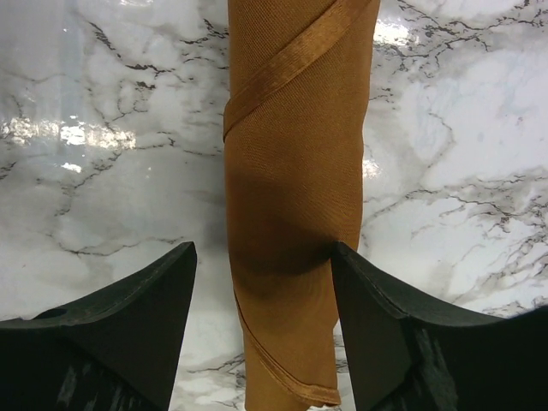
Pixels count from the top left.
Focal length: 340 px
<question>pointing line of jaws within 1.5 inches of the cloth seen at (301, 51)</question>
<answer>no</answer>
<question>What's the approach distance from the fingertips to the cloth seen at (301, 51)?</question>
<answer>approx. 2.1 centimeters</answer>
